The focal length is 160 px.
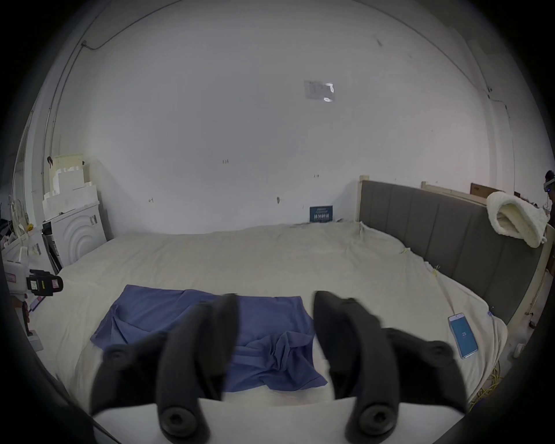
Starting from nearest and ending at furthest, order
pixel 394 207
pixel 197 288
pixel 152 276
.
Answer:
1. pixel 197 288
2. pixel 152 276
3. pixel 394 207

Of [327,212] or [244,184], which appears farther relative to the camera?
[327,212]

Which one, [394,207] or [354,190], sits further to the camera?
[354,190]

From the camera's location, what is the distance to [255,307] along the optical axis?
1.335 feet

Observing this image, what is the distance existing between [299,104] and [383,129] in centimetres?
70.6

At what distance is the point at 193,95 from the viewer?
81.6 centimetres

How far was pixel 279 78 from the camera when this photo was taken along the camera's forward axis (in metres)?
0.851

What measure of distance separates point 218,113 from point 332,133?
0.797m

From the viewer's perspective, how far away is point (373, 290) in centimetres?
43.5

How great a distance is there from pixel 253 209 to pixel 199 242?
41.5 centimetres

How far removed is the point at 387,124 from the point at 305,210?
1019 mm

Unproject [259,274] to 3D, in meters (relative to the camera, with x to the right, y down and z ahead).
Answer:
(-0.069, 0.190, 0.584)

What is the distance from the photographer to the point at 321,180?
43.20 inches

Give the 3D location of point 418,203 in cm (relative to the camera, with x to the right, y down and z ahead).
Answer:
(60.7, -8.0, 53.8)

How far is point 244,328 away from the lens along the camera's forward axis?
343mm

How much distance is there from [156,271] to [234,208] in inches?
25.59

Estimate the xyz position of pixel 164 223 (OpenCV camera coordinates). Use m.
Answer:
(-0.867, 0.004, 1.064)

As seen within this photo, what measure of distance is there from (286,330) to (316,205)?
3.037 feet

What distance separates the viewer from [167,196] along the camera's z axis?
1013 millimetres

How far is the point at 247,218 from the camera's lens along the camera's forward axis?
112.1cm

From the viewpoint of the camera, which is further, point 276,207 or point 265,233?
point 276,207

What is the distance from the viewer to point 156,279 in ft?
1.702

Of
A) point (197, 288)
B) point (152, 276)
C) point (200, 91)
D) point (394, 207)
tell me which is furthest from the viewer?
point (200, 91)
